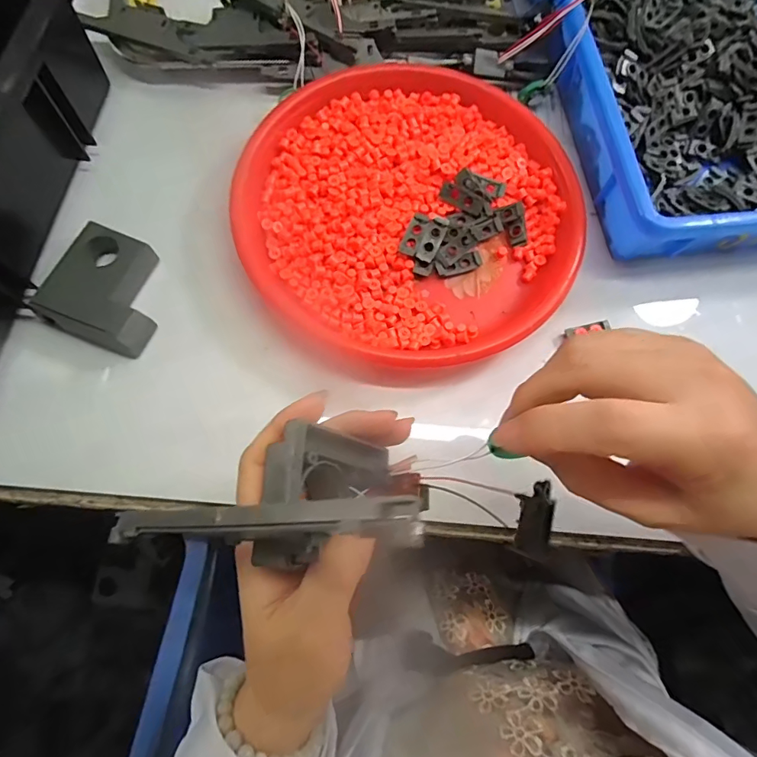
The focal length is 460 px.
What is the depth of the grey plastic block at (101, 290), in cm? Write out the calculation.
Opposite edges: (44, 280), (156, 328)
Physical span ≈ 8.7 cm
Span in pixels = √((156 − 44)² + (328 − 280)²) = 122 px
Distance from the camera = focal length × physical span / span in pixels = 460 × 8.7 / 122 = 32.8 cm
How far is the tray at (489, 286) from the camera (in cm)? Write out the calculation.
Opposite edges: (229, 215), (586, 215)
Physical span ≈ 27.0 cm
Span in pixels = 586 − 229 = 357 px
Distance from the camera = focal length × physical span / span in pixels = 460 × 27.0 / 357 = 34.8 cm
